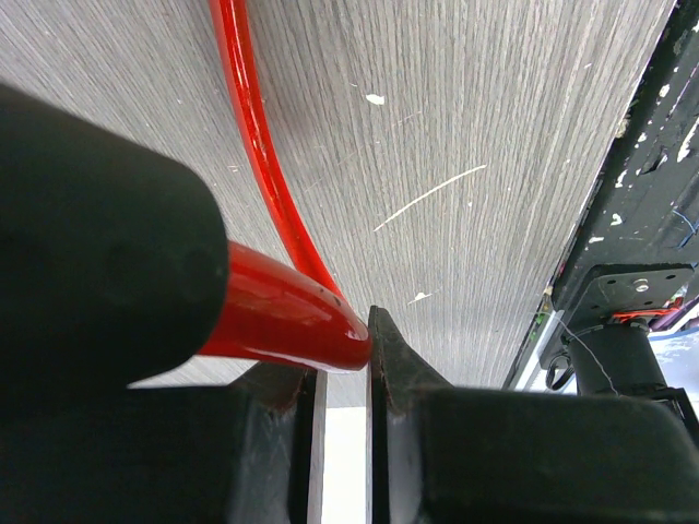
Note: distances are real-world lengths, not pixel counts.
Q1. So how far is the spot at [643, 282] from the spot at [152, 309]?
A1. The segment joining the spot at [643, 282] and the spot at [152, 309] has a length of 369 millimeters.

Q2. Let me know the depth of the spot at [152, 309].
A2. The estimated depth of the spot at [152, 309] from the camera is 39 millimeters.

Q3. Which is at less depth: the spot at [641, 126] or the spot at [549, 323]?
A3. Checking the spot at [641, 126] against the spot at [549, 323], the one with less depth is the spot at [641, 126].

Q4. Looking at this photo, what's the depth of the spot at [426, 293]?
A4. Looking through the camera, the spot at [426, 293] is about 343 millimeters away.

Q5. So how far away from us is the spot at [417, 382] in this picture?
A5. The camera is separated from the spot at [417, 382] by 81 millimeters.

